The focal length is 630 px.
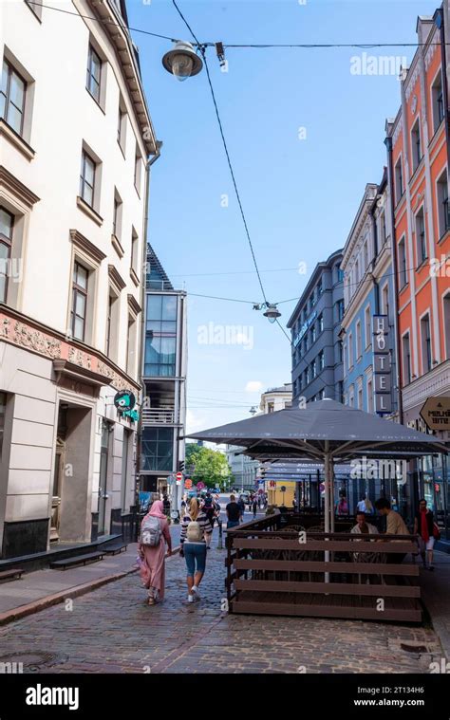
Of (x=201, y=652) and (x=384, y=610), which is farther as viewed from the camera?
(x=384, y=610)

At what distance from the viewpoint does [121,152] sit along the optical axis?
63.1ft

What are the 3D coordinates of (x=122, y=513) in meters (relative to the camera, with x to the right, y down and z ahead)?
(-3.18, 4.80, 19.59)

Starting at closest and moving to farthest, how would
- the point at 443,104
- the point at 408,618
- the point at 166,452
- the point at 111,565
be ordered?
the point at 408,618 → the point at 111,565 → the point at 443,104 → the point at 166,452

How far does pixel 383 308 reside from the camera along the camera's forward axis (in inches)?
1071

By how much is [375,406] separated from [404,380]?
1.78 metres

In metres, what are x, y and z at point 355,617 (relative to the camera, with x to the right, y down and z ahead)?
(1.77, 3.49, 8.52)

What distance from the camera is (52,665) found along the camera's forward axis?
6129 millimetres

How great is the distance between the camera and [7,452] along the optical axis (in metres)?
11.5

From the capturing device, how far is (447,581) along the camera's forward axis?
1222cm

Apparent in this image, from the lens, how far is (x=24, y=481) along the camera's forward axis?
1212 centimetres

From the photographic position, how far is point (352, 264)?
1435 inches

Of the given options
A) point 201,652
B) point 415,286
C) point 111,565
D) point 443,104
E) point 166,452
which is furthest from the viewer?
point 166,452

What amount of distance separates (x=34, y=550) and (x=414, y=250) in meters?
15.1

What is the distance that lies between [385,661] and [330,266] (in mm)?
43263

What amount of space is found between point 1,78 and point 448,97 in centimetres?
1159

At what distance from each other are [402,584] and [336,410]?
9.16 ft

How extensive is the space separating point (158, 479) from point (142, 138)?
35265 mm

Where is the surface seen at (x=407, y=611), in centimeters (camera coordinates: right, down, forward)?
(245, 338, 843)

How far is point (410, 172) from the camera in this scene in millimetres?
21375

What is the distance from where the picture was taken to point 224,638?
738 cm

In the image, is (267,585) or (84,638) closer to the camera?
(84,638)

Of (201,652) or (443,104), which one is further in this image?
(443,104)
